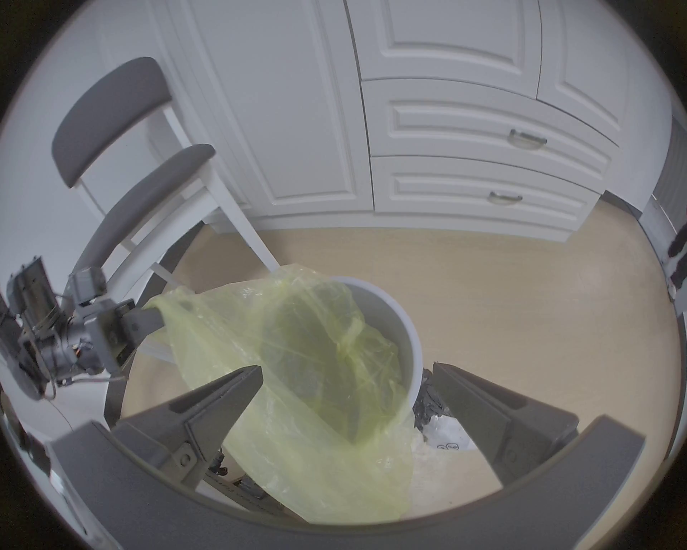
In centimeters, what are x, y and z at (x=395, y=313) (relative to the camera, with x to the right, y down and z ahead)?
(6.4, 4.8, 22.4)

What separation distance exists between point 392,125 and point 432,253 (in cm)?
37.5

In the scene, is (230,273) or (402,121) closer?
(402,121)

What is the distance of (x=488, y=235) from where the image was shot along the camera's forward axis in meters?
0.54

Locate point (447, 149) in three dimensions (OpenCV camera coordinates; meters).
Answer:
(0.249, -0.302, 0.358)

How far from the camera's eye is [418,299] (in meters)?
0.47

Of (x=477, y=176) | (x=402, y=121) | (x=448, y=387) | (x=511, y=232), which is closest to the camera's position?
(x=448, y=387)

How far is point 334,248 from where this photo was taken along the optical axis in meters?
0.62

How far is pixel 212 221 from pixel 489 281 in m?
1.11

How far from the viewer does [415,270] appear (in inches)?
20.53

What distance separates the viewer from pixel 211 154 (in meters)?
0.20

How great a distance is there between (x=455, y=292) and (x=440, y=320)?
0.10 m

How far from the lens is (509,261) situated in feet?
1.55

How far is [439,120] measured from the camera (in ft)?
1.01

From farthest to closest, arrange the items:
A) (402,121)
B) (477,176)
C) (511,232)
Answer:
(511,232)
(477,176)
(402,121)

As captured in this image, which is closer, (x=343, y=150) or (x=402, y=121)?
(x=402, y=121)

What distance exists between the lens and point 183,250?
816mm

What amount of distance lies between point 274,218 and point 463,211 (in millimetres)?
666

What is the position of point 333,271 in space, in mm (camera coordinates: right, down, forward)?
(-30, -11, 570)

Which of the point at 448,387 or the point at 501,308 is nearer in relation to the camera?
the point at 448,387

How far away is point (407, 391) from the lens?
17.2cm

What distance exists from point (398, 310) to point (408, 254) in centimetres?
37.5

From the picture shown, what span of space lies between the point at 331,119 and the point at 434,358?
0.61m
